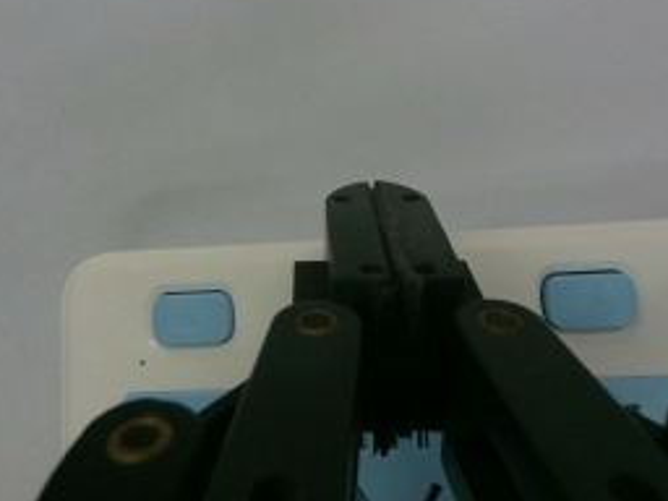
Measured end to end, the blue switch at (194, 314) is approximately 18mm.
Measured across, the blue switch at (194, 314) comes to 12mm.
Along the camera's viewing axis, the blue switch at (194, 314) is 125mm out.
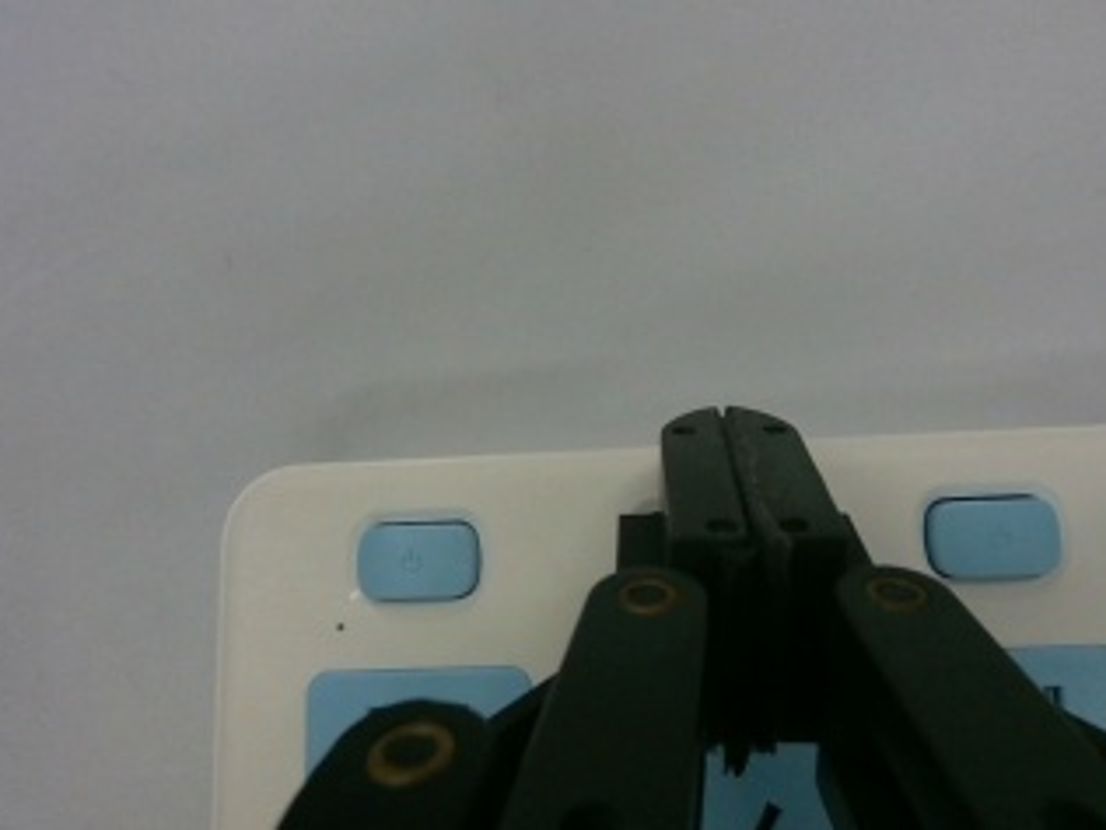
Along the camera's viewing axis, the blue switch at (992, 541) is 108mm out.
